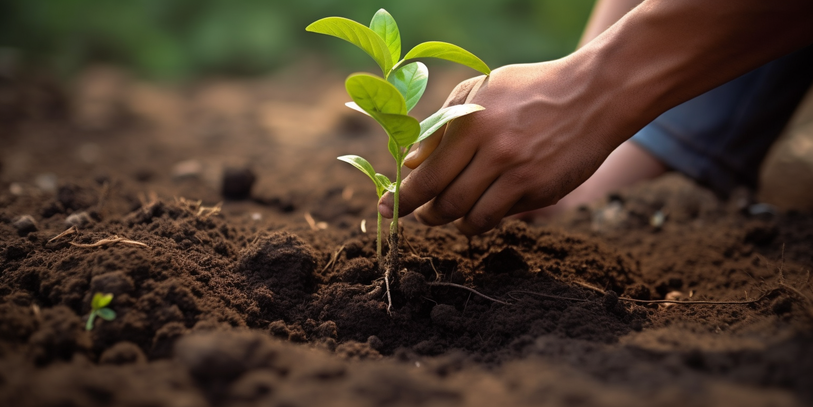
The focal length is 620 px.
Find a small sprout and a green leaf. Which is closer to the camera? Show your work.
Small sprout: pixel (395, 102), depth ≈ 34.9 cm
Green leaf: pixel (447, 54), depth ≈ 38.5 cm
Depths: 34.9 < 38.5
Closer to the camera: small sprout
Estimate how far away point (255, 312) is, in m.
0.383
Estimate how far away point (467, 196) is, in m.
0.408
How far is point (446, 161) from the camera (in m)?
0.395
